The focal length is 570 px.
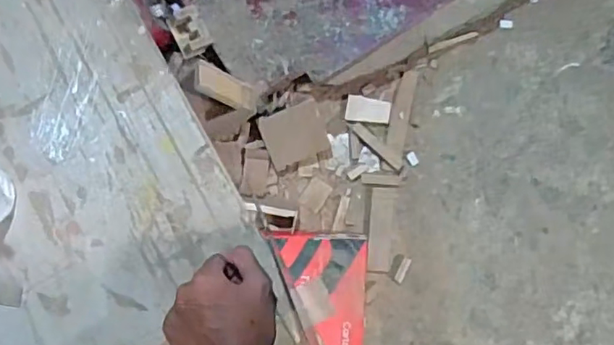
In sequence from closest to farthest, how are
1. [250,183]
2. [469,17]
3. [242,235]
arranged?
[242,235] < [469,17] < [250,183]

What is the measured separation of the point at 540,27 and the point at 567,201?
0.38 m

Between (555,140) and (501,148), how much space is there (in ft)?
0.37

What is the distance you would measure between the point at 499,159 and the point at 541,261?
22.9 cm

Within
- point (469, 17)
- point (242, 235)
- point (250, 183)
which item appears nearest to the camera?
point (242, 235)

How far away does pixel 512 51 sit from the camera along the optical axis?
1.24 m

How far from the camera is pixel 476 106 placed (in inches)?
49.04

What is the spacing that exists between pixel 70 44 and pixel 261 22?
0.63 metres

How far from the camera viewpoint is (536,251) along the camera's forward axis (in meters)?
1.20

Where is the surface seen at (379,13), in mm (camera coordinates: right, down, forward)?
(147, -321, 1160)

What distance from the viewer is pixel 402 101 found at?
1250 mm

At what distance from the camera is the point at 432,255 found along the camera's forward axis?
1225 millimetres

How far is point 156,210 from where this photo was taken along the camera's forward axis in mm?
581

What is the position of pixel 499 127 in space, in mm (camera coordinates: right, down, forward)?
(415, -98, 1239)

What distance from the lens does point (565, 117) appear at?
4.018ft

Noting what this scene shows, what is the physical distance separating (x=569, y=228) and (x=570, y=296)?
0.14m

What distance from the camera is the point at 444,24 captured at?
45.48 inches

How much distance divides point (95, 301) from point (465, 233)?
850 millimetres

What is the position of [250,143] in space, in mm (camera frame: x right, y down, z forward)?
(-125, -65, 1263)

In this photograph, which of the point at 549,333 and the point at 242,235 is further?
the point at 549,333

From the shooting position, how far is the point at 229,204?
576mm

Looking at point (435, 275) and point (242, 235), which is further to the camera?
point (435, 275)

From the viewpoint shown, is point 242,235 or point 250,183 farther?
point 250,183
